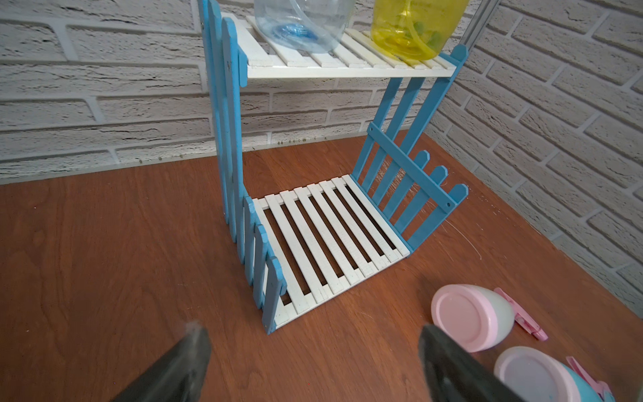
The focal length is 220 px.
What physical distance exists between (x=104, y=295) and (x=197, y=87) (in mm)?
349

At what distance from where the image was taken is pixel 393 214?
495mm

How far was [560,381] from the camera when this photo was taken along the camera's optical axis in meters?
0.26

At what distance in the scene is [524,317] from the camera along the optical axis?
39.0cm

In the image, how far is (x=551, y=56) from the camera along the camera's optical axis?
531 mm

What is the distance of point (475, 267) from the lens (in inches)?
18.05

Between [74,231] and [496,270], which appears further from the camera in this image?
[496,270]

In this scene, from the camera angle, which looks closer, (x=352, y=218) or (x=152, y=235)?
(x=152, y=235)

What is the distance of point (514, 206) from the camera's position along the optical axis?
65.7cm

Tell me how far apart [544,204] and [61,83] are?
102.8cm

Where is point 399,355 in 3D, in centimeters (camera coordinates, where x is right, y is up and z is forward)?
(12.0, -20.0, 32.6)

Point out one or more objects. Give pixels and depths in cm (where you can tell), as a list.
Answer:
- yellow container (414, 28): 22.5 cm
- clear container (303, 23)
- light blue container (543, 379): 27.1 cm
- cream container (467, 320): 31.3 cm
- shelf rack (225, 139)

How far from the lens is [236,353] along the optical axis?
28.8 centimetres

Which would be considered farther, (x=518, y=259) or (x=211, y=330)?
(x=518, y=259)

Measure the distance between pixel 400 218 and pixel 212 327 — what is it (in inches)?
13.85

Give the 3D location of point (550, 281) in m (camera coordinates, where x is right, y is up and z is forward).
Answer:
(0.498, -0.147, 0.478)

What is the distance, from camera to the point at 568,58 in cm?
50.9

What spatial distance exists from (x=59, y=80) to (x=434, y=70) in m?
0.52
